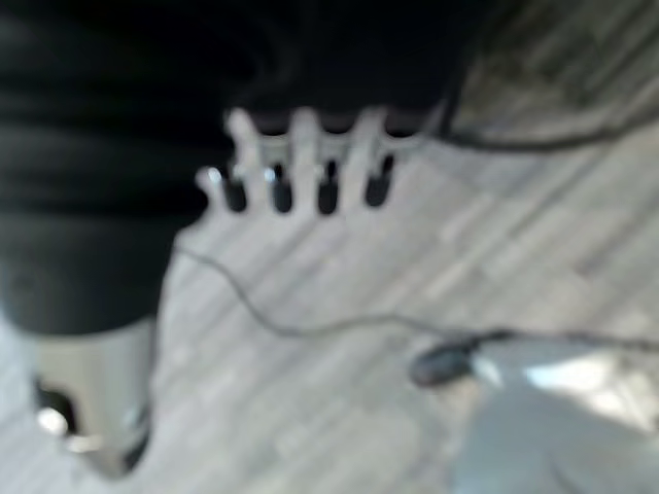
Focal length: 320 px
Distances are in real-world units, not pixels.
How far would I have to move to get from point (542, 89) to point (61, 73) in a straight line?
about 668 millimetres
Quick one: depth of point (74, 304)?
about 127 millimetres
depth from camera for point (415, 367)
about 564 millimetres
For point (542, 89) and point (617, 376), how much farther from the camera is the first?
about 328 millimetres
